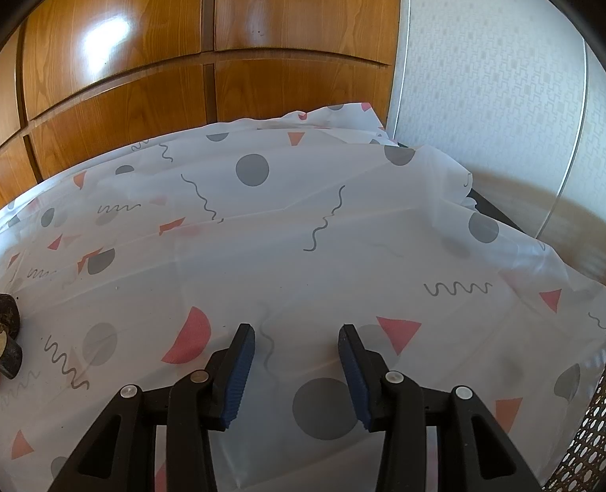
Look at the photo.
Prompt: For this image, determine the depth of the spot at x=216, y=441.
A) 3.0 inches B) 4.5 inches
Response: A) 3.0 inches

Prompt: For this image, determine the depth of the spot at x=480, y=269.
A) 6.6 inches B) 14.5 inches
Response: A) 6.6 inches

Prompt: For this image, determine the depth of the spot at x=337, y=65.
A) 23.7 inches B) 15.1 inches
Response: B) 15.1 inches

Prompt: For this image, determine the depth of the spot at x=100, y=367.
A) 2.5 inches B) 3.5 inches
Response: B) 3.5 inches

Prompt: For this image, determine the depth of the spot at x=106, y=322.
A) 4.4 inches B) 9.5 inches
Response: A) 4.4 inches

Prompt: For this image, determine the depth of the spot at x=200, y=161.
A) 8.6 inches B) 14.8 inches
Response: A) 8.6 inches

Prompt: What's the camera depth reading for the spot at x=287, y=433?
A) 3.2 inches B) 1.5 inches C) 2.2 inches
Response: A) 3.2 inches

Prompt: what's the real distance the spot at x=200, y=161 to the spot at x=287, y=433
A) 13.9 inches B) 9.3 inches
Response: B) 9.3 inches

